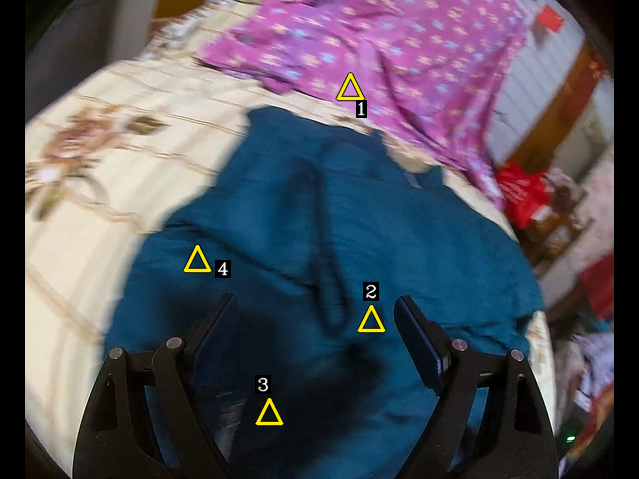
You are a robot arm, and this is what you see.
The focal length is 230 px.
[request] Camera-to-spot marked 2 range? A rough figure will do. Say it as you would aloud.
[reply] six inches
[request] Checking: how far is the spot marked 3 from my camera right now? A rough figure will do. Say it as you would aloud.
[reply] four inches
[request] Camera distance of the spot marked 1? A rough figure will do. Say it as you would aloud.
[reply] twenty-three inches
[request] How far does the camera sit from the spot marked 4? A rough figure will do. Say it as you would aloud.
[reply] five inches
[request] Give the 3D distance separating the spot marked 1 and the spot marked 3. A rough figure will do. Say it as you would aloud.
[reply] thirty inches
